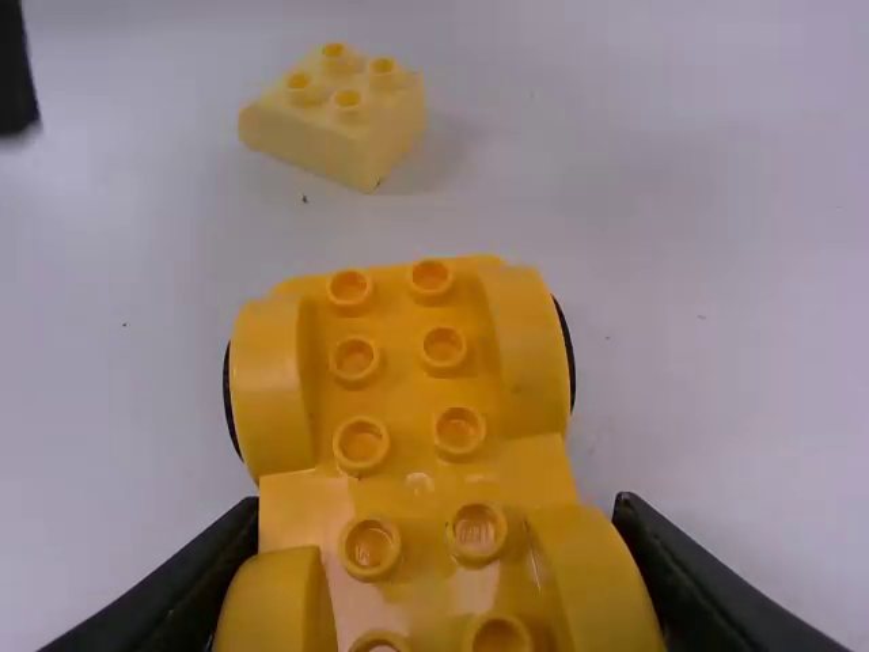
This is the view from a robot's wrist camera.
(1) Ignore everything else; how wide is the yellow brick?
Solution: 4.4 cm.
